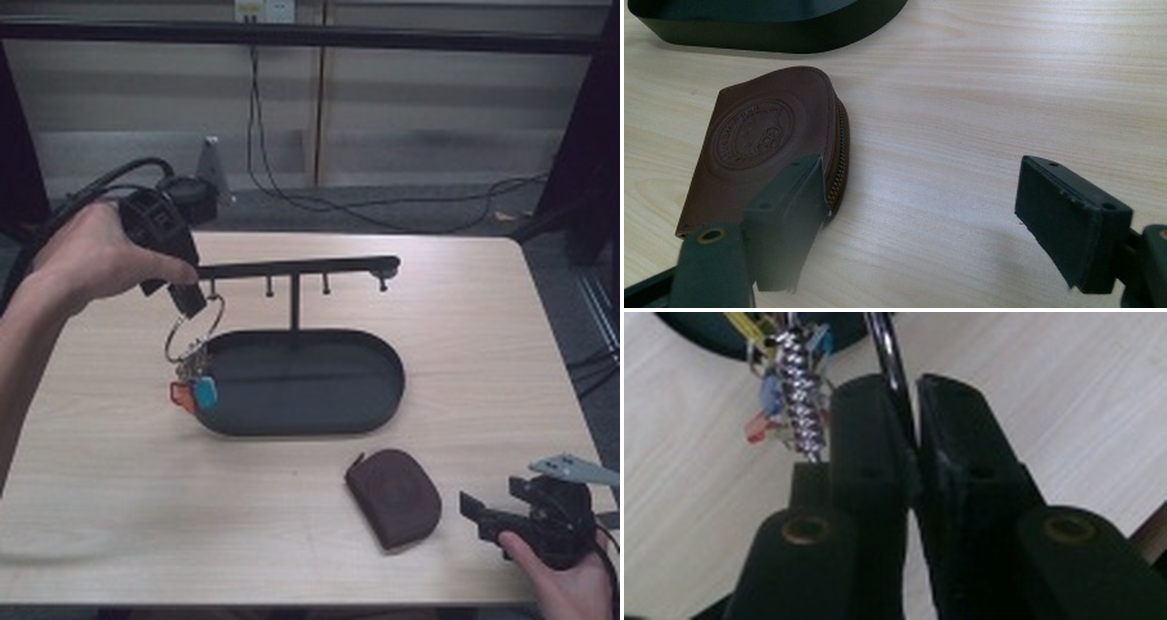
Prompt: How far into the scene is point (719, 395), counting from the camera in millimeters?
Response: 315 mm

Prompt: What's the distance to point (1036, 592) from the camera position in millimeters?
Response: 70 mm

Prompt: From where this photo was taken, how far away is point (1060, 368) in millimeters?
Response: 350 mm

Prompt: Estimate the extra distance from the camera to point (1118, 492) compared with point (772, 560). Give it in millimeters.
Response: 312 mm

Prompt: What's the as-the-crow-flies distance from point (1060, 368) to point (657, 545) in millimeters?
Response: 235 mm

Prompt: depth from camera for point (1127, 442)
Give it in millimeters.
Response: 372 mm

